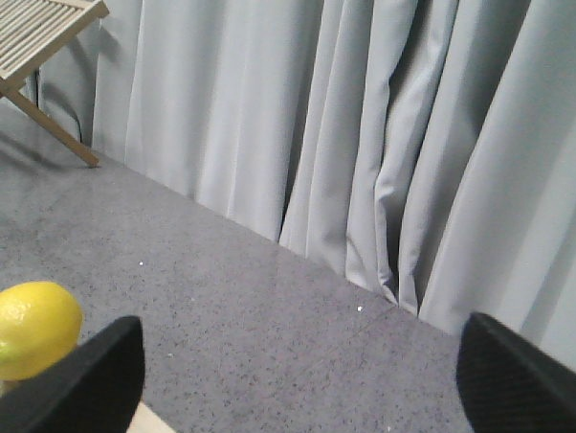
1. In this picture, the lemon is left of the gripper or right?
Left
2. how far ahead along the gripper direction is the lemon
Around 18.1 cm
